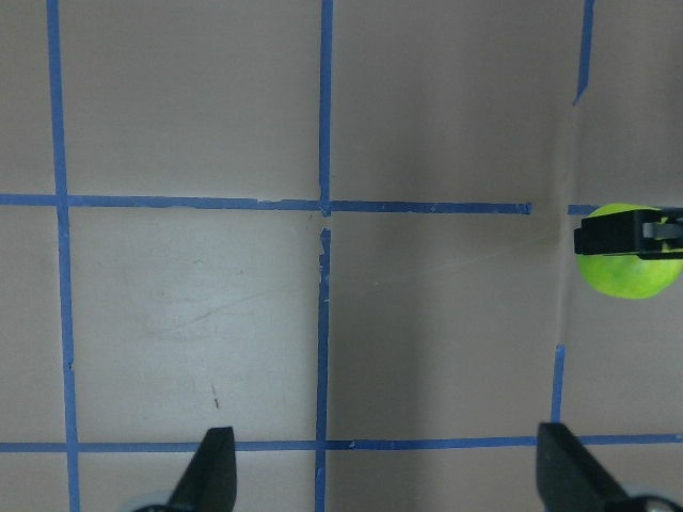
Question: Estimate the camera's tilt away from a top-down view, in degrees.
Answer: 8

